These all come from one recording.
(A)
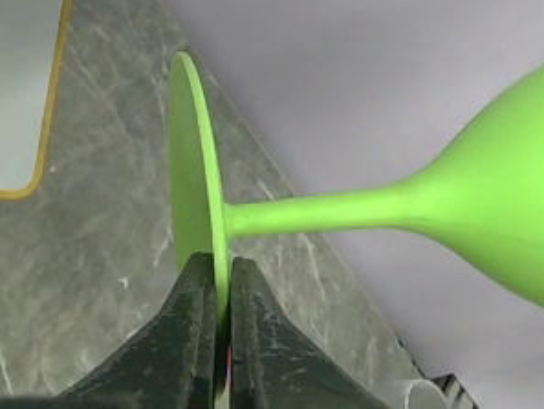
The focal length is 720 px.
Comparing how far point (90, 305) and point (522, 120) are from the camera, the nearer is point (522, 120).
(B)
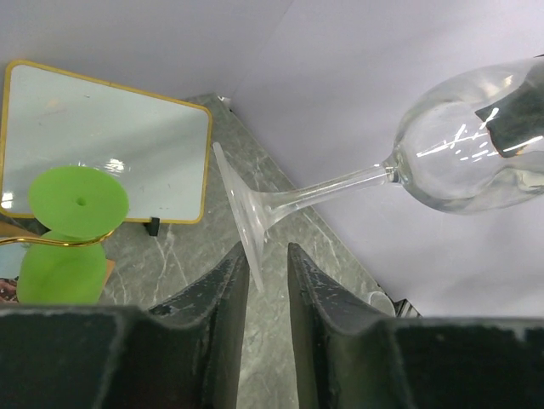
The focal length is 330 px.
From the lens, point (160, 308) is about seventy-eight millimetres away.
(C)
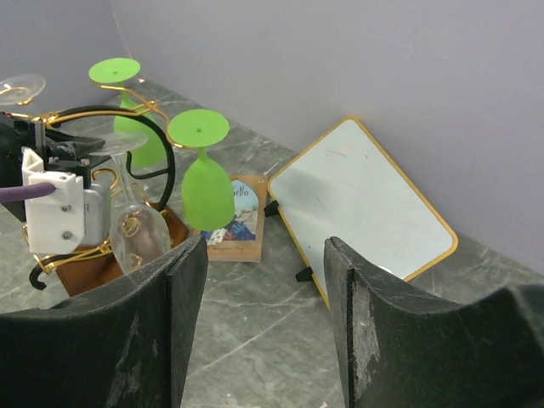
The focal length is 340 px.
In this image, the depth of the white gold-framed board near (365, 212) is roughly five hundred twenty-nine millimetres.
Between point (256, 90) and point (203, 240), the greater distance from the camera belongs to point (256, 90).
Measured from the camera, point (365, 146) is five hundred sixty-eight millimetres away.
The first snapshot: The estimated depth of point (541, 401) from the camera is eight hundred sixty-six millimetres.
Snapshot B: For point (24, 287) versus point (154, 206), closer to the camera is point (24, 287).
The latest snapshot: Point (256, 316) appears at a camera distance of five hundred twenty-six millimetres.
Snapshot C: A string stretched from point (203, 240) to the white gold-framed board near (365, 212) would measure four hundred twenty-six millimetres.
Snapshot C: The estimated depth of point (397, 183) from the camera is five hundred eighteen millimetres.
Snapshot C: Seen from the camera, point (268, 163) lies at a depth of seven hundred thirty-three millimetres.
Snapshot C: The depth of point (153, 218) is four hundred five millimetres.
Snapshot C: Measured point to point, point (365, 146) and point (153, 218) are three hundred sixty millimetres apart.
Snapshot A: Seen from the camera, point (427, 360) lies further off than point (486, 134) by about seven hundred sixty millimetres.
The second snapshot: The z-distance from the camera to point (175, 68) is six hundred eighty-one millimetres.
